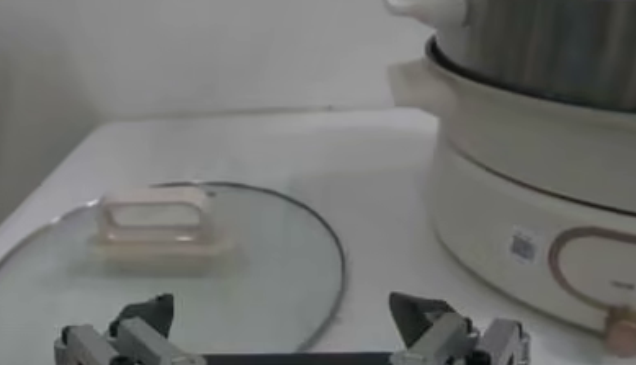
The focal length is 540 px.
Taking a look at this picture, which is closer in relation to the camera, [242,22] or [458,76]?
[458,76]

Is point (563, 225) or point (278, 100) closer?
point (563, 225)

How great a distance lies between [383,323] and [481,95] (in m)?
0.160

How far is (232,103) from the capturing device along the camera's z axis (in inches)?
28.92

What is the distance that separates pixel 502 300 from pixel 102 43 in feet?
1.907

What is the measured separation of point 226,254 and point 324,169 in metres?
0.178

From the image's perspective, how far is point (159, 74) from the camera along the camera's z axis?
2.341ft

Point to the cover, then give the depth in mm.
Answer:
[161, 272], 414 mm

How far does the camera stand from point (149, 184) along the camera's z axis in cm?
55.9

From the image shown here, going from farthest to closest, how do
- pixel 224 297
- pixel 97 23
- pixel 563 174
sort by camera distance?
pixel 97 23 → pixel 224 297 → pixel 563 174

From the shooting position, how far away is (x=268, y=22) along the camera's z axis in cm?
68.8

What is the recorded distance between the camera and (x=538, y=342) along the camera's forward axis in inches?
13.85

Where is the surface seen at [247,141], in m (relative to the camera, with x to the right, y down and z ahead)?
(-0.087, -0.050, 0.653)

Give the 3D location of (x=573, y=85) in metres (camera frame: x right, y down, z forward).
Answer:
(0.131, -0.050, 0.293)

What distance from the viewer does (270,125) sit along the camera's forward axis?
70.1 centimetres

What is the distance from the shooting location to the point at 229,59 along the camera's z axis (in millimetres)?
708

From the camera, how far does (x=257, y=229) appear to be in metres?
0.469

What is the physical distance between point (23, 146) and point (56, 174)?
0.714 ft
